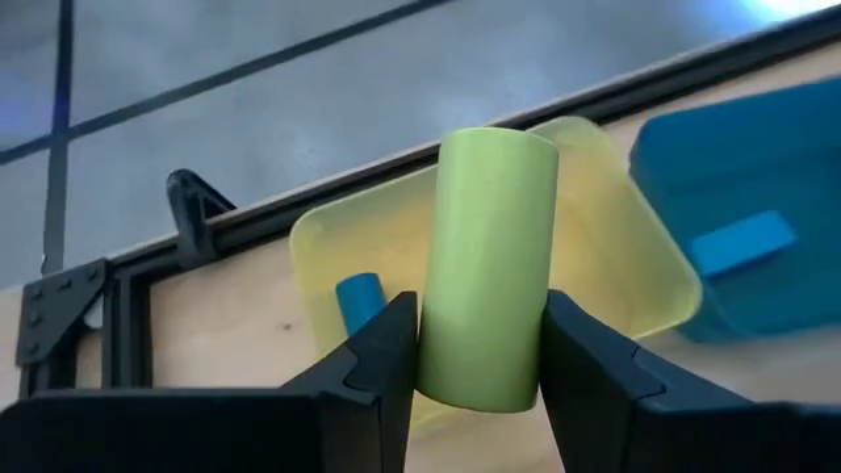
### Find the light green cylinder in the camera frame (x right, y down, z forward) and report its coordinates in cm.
(1.6, -1.8, 9.5)

